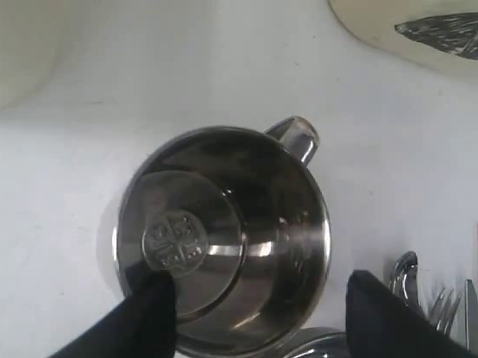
To grab the steel mug @ x=226, y=238, do I steer left or right?

Left.

The steel mug @ x=226, y=238: how far in front of the fingers, along the direction the hand points (m)?

0.104 meters.

